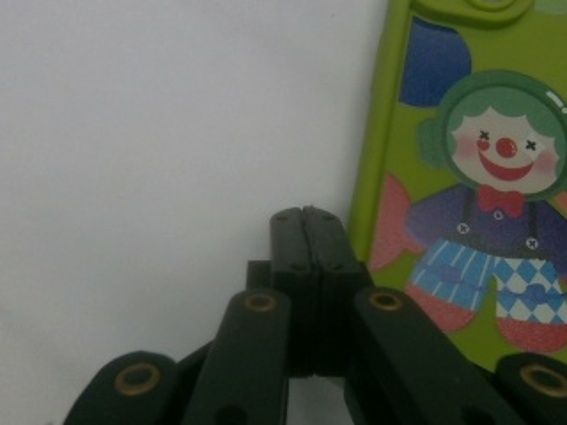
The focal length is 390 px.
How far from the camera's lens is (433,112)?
116 mm

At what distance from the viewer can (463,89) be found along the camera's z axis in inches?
4.66

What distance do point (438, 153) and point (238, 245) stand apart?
6.6 centimetres

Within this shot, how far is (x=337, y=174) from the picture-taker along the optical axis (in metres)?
0.13

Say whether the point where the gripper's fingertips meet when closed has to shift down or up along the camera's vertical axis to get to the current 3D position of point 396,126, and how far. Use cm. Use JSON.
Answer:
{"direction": "up", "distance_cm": 3.2}

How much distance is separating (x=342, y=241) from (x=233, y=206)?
49mm

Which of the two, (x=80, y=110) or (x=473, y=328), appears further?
(x=80, y=110)

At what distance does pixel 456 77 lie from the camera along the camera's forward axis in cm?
11.9

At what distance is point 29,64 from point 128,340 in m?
0.10

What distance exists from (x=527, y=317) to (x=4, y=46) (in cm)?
19.0

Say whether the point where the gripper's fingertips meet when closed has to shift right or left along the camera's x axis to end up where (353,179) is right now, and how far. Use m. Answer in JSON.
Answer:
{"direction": "right", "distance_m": 0.019}

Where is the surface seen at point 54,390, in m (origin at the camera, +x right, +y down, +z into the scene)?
(-0.068, 0.053, 0.111)

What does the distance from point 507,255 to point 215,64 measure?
11.0 centimetres

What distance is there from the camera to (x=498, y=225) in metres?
0.11

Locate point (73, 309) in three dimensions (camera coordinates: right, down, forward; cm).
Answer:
(-6.5, 3.0, 11.6)

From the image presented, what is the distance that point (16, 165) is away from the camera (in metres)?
0.12

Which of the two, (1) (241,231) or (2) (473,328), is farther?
(1) (241,231)

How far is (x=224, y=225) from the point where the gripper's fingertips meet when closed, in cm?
2.5

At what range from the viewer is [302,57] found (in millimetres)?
135

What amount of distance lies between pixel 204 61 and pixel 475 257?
0.351 feet

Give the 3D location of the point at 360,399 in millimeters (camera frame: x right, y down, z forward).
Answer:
(13, 33, 68)

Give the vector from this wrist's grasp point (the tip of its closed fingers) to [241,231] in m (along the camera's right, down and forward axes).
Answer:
(-0.017, -0.001, 0.009)

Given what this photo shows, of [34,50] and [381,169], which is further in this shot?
[34,50]

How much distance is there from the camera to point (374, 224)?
10.9cm

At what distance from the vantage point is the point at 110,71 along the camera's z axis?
13.3 cm
